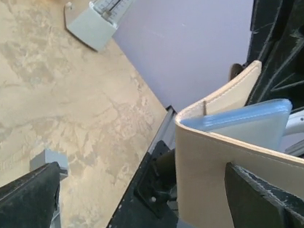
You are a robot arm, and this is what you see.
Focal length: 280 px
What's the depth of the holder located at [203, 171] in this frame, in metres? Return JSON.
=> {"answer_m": 0.153}
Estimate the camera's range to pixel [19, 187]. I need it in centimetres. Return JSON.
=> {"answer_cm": 10.5}
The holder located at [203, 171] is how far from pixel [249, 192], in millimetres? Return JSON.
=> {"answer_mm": 48}
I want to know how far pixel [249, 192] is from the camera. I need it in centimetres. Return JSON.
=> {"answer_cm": 10.7}
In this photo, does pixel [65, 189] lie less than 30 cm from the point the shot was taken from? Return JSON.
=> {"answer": false}
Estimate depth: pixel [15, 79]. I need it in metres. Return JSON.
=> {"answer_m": 0.402}
